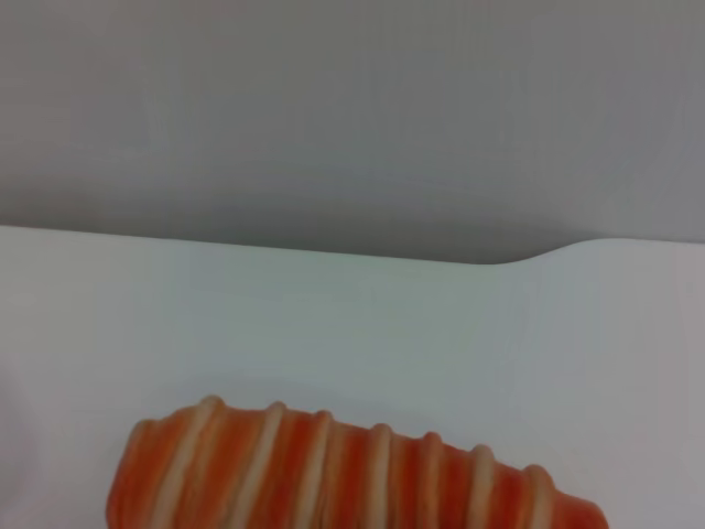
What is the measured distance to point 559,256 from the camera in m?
0.300

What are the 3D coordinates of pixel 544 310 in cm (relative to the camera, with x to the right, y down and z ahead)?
(7.7, 1.8, 27.8)

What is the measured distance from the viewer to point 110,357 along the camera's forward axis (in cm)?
27.3

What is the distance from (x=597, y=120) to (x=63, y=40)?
0.223 metres

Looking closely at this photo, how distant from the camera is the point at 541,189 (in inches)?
11.52

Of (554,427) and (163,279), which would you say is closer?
(554,427)

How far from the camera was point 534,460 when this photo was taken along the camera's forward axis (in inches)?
9.14

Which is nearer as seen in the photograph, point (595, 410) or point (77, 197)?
point (595, 410)

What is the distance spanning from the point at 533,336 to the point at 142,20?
20.2cm

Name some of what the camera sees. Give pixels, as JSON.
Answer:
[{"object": "bread", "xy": [353, 479]}]

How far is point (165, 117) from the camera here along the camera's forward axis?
0.303 metres

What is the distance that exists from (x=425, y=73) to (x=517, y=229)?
89 millimetres

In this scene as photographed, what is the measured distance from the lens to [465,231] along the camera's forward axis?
12.53 inches

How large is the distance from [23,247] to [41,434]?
0.378ft

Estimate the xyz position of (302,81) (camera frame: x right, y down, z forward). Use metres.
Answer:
(-0.024, -0.077, 0.277)

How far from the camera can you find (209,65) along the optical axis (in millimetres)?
280

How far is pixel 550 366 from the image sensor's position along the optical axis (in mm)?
258
